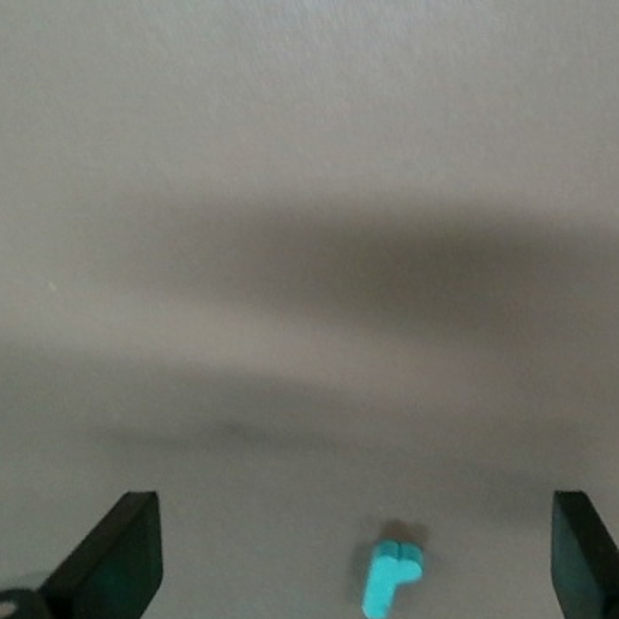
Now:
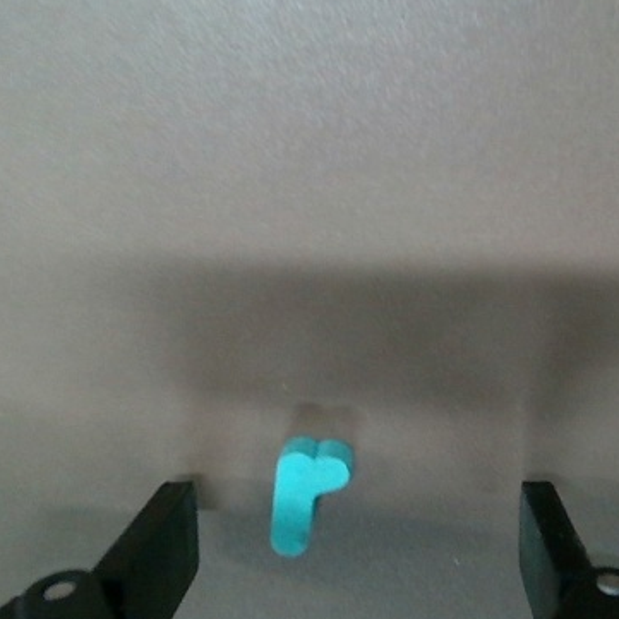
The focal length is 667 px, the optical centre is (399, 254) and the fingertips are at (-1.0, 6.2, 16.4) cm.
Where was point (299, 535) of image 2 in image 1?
[382, 606]
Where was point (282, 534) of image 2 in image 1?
[370, 605]
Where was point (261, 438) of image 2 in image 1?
[358, 540]
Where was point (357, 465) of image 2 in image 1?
[427, 564]
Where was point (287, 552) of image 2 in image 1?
[373, 617]
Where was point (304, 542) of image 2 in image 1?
[386, 611]
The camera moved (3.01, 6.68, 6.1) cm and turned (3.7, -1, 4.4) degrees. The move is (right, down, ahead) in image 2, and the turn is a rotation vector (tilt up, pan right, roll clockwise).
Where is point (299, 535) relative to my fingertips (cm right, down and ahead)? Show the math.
Match in image 1: (382, 606)
Lens distortion: small
With the camera's turn undone = (382, 606) rotated by (-3.7, 1, -4.4) degrees = (423, 663)
Disparity in y = 663 - 535 = 128 px
Pixels from centre = 663 - 254 = 409 px
Depth = (focal length × move down - pixels from centre × move ahead) / disparity = (667 × 6.68 - 409 × 6.1) / 128 = (4455.56 - 2494.9) / 128 = 1960.66 / 128 = 15.3 cm
Right of the camera = (x - centre x) × depth / focal length = (299 - 399) × 15.3 / 667 = -2.3 cm
Down from the camera = (y - centre y) × depth / focal length = (535 - 254) × 15.3 / 667 = 6.4 cm
From the fingertips = (right, down, depth) - fingertips = (-2.3, 6.4, 15.3) - (-1.0, 6.2, 16.4) = (-1.3, 0.2, -1.1) cm
Between the fingers? yes
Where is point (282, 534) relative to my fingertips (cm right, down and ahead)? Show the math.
Match in image 1: (370, 605)
Lens distortion: small
With the camera's turn undone = (370, 605) rotated by (-3.7, 1, -4.4) degrees = (410, 663)
Disparity in y = 663 - 534 = 129 px
Pixels from centre = 663 - 254 = 409 px
Depth = (focal length × move down - pixels from centre × move ahead) / disparity = (667 × 6.68 - 409 × 6.1) / 129 = (4455.56 - 2494.9) / 129 = 1960.66 / 129 = 15.2 cm
Right of the camera = (x - centre x) × depth / focal length = (282 - 399) × 15.2 / 667 = -2.7 cm
Down from the camera = (y - centre y) × depth / focal length = (534 - 254) × 15.2 / 667 = 6.4 cm
From the fingertips = (right, down, depth) - fingertips = (-2.7, 6.4, 15.2) - (-1.0, 6.2, 16.4) = (-1.7, 0.2, -1.2) cm
Between the fingers? yes
